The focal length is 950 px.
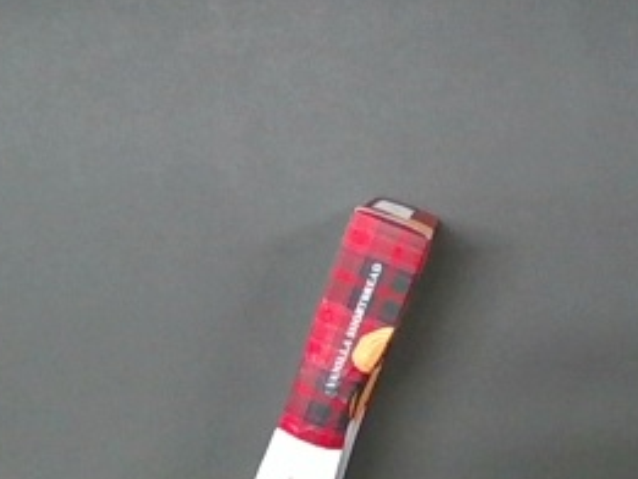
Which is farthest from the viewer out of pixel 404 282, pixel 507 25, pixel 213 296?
pixel 213 296

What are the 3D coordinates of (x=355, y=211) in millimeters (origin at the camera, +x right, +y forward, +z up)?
(21, 522, 15)

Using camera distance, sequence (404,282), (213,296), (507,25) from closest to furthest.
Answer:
1. (404,282)
2. (507,25)
3. (213,296)

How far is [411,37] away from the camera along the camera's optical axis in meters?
0.548

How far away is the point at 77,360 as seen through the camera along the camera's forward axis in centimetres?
59.2

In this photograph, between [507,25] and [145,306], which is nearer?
[507,25]

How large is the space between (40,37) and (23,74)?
0.079 ft

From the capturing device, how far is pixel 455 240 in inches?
21.83

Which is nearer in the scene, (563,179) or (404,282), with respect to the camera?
(404,282)

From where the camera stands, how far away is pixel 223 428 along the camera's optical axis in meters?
0.585

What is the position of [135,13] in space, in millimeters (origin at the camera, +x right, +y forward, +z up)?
(-106, 568, 132)

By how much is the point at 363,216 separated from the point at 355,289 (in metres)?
0.038

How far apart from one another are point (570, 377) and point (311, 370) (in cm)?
16.6

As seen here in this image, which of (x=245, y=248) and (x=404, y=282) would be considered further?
(x=245, y=248)

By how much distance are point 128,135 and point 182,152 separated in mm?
34

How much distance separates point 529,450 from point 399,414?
81 mm

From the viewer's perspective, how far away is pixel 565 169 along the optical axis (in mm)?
542

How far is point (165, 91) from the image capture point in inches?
22.44

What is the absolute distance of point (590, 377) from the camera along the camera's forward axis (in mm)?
551

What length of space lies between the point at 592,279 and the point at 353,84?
0.593 ft

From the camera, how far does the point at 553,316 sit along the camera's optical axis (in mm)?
550

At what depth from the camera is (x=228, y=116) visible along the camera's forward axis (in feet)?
1.859

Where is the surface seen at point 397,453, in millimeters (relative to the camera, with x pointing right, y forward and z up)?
(48, 572, -130)
